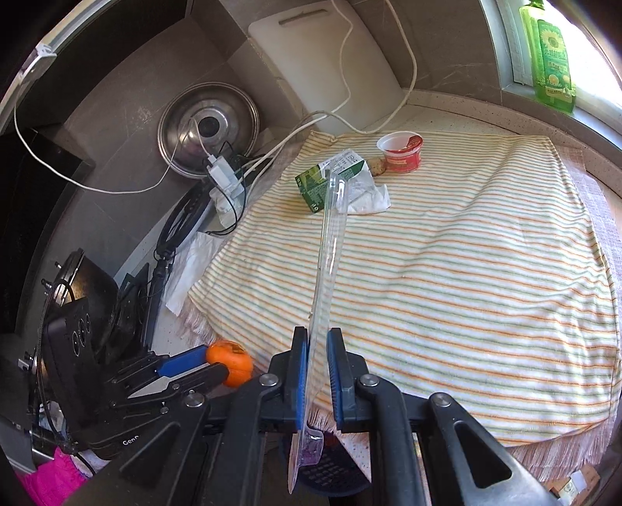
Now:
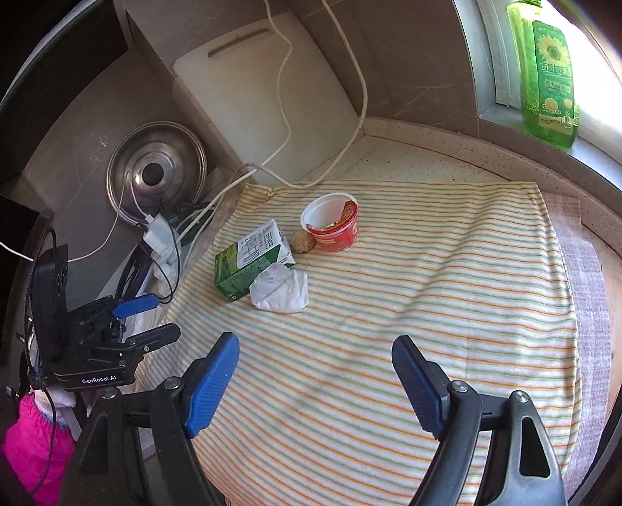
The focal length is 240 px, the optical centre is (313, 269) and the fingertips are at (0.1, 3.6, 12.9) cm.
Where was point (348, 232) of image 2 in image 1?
[416, 156]
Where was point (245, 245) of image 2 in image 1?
[327, 165]
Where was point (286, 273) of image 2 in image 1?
[370, 182]
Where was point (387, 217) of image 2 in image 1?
[441, 153]
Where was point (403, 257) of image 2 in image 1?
[459, 175]
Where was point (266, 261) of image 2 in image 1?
[351, 173]
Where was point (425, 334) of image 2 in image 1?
[489, 214]
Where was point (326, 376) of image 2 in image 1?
[420, 249]
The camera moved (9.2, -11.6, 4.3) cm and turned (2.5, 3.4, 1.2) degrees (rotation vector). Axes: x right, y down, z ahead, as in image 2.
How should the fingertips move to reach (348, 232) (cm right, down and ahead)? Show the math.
In image 1: (416, 156)
Lens distortion: too large to triangulate
Estimated depth ~ 28.1 cm
Right of the camera = (x - centre x) * depth / focal length = (348 - 313) * 28.1 / 240 = 4.1 cm
Down from the camera = (y - centre y) * depth / focal length = (232 - 269) * 28.1 / 240 = -4.3 cm
Offset = (right, down, depth) - fingertips = (4.1, -4.3, 28.1) - (0.1, 3.6, 12.9) = (4.0, -7.9, 15.2) cm
Between the fingers? no
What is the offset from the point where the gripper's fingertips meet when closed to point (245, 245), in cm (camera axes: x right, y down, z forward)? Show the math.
In image 1: (327, 165)
Lens distortion: too large to triangulate
Estimated depth ~ 32.0 cm
Right of the camera ~ -9.4 cm
Down from the camera ~ -3.4 cm
Offset = (right, down, depth) - fingertips = (-9.4, -3.4, 32.0) - (0.1, 3.6, 12.9) = (-9.5, -7.0, 19.1) cm
Between the fingers? no
